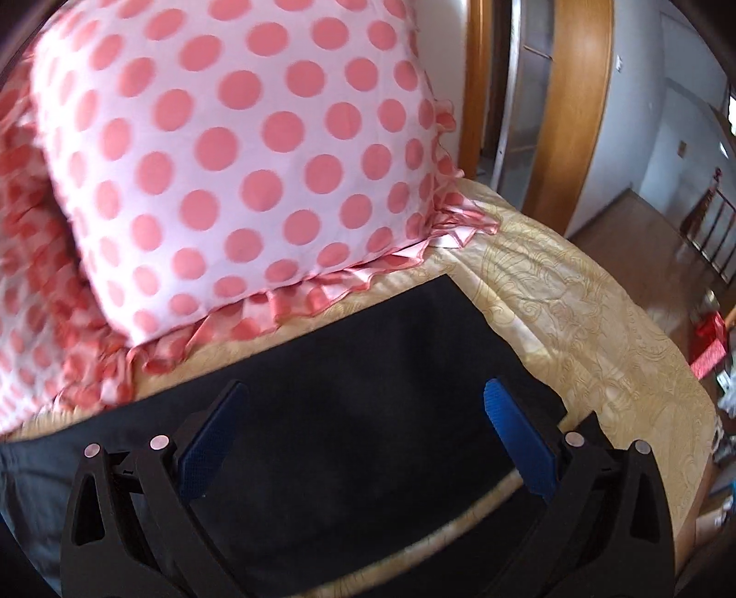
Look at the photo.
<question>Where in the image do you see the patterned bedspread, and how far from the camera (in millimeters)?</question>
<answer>(598,331), 199 millimetres</answer>
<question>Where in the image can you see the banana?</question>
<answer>I can't spot any banana.</answer>
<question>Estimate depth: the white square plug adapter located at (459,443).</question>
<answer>I can't see the white square plug adapter here.</answer>
